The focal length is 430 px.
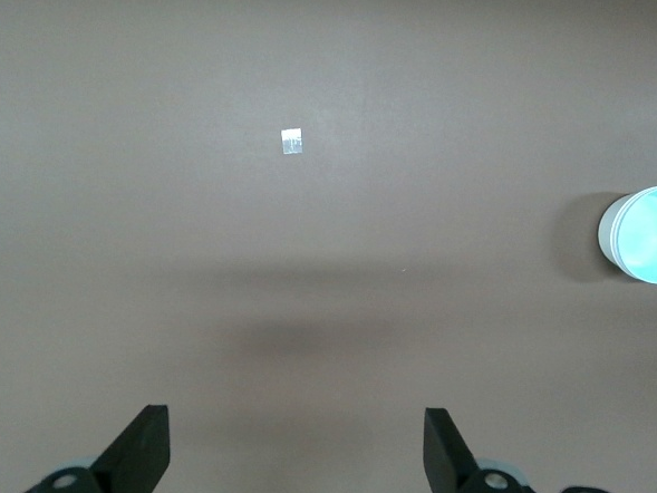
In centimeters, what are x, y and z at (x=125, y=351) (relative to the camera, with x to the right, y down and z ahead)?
(-27.7, 14.4, 58.2)

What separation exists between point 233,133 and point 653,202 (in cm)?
53.6

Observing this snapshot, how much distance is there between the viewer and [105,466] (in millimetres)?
113

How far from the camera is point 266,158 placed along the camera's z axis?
548 millimetres

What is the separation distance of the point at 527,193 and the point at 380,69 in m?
0.24

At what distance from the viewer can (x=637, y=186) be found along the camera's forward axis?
1.843ft

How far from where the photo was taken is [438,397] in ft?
1.97

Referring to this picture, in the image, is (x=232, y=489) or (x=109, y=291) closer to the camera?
(x=109, y=291)

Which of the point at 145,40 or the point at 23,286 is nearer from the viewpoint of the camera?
the point at 145,40

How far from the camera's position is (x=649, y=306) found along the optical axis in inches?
23.08

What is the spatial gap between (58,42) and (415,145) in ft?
1.49

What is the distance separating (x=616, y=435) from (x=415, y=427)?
0.29m

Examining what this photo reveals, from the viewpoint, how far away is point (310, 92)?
53.6 cm

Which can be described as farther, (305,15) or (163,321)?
(163,321)

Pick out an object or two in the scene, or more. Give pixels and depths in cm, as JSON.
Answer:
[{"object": "small white square", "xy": [291, 142], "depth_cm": 54.5}]

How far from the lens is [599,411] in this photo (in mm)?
608

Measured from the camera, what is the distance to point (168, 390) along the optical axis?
592mm

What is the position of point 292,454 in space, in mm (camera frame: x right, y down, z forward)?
(-51, 297, 610)
